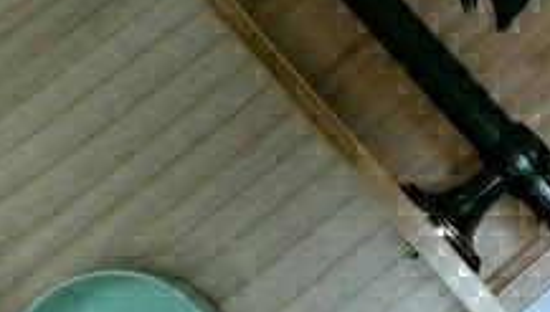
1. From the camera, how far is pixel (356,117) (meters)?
0.434 meters
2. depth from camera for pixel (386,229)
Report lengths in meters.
0.415 meters
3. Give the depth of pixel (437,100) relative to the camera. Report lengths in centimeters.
36.0 centimeters
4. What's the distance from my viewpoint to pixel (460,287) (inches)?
12.5 inches
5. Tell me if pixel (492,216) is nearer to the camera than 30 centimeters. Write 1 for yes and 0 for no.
0
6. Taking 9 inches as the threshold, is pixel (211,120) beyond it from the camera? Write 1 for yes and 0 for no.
1
